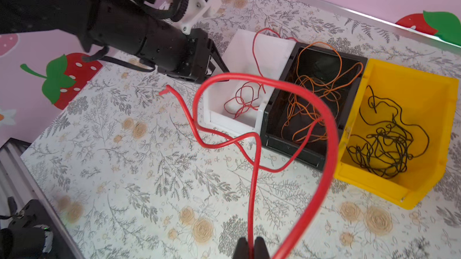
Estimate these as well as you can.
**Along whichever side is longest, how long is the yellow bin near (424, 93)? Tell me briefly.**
Estimated 7.3 in.

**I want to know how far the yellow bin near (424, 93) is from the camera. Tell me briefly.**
Estimated at 11.9 in.

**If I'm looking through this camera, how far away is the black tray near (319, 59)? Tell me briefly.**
It's about 13.7 in away.

